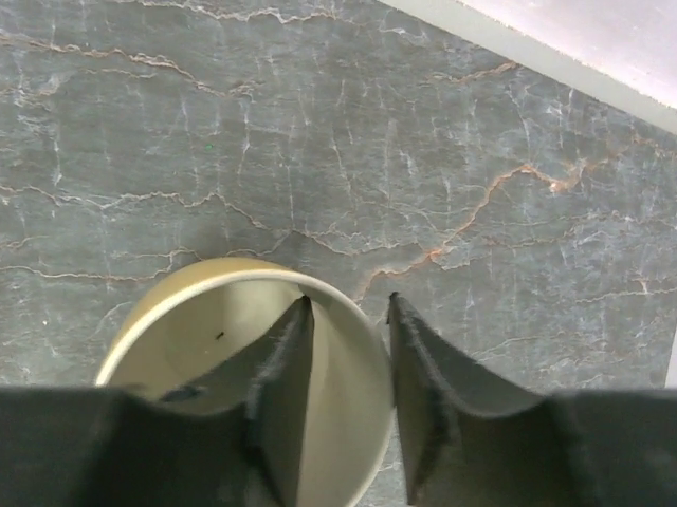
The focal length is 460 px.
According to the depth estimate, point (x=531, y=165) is 273 mm from the camera.
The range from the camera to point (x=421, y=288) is 252 mm.
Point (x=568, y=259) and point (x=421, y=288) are 111 mm apart.
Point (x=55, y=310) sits 191 mm from the camera.
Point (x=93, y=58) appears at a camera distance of 188 mm.
